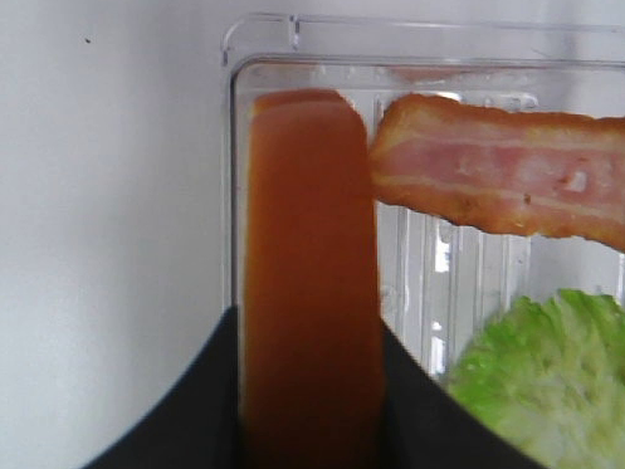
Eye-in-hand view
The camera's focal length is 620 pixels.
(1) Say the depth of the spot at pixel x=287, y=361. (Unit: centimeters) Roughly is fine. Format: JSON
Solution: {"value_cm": 8}
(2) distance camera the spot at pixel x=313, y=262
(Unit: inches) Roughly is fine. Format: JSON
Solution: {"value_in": 3}
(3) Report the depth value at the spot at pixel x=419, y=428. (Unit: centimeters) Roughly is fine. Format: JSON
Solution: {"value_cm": 8}
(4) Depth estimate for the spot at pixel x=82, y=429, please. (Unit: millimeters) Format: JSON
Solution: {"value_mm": 219}
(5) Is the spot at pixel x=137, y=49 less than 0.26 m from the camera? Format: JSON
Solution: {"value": true}
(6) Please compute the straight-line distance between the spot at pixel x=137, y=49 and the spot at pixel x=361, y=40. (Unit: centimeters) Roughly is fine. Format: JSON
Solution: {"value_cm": 8}
